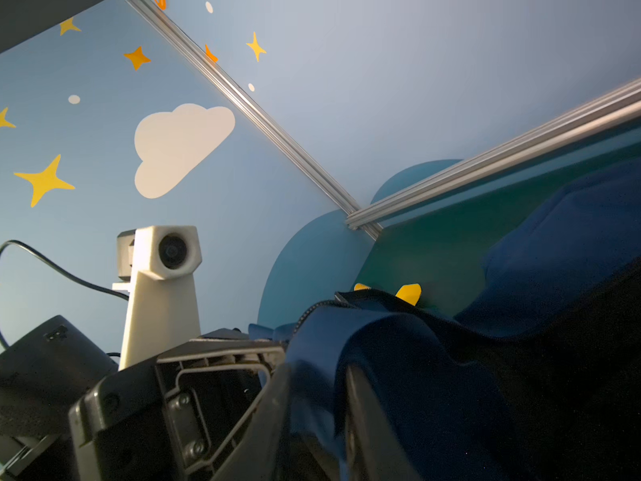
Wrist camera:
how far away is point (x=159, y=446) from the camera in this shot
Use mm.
129
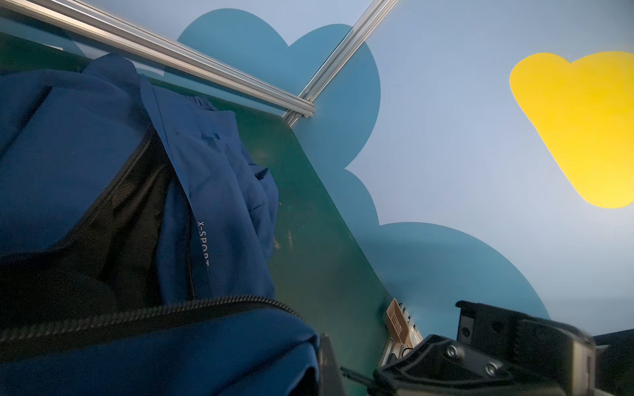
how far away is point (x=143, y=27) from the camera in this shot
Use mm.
339
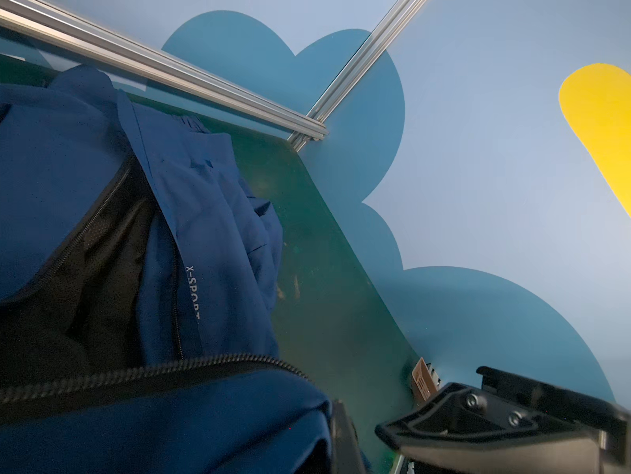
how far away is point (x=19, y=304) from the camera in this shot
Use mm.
182
